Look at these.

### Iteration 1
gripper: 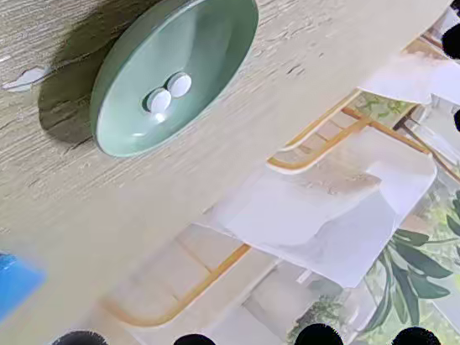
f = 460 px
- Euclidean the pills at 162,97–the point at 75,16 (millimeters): 76
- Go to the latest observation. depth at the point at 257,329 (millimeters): 552
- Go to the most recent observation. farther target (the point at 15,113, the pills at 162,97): pills at 162,97

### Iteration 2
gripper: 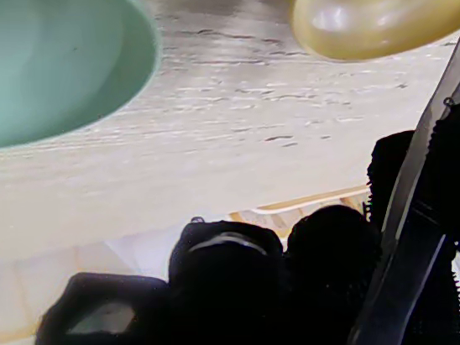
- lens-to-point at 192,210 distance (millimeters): 459
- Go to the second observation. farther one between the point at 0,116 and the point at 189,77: point at 189,77
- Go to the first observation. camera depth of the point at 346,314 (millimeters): 569

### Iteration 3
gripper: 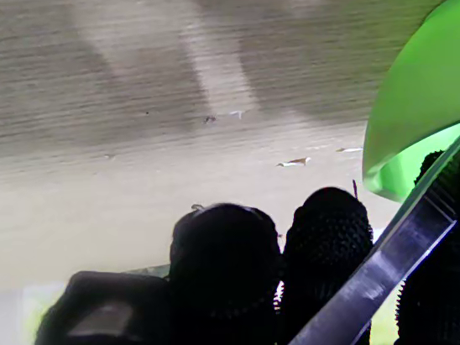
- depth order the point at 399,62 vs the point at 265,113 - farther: point at 265,113
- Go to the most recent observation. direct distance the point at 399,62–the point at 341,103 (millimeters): 52
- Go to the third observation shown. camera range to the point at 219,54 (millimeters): 123
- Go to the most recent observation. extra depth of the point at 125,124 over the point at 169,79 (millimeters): 23
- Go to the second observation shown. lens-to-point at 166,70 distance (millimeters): 188
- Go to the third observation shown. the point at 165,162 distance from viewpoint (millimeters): 191
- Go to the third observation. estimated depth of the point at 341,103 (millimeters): 156
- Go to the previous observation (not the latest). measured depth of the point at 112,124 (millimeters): 223
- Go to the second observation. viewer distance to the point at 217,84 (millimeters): 210
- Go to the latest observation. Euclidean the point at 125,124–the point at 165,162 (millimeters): 37
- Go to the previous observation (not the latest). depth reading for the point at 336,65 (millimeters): 223
